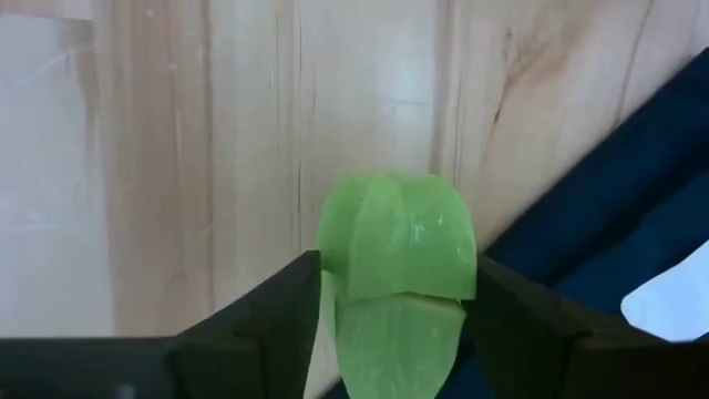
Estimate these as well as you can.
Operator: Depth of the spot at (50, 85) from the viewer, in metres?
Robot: About 0.115 m.
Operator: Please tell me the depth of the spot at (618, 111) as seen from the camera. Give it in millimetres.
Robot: About 139 mm.
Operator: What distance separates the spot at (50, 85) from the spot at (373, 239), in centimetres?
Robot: About 11.6 cm.
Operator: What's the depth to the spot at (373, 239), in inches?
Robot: About 3.6 in.
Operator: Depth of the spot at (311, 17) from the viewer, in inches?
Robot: About 4.8 in.
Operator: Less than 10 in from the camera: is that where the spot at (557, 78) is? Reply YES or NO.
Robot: YES.
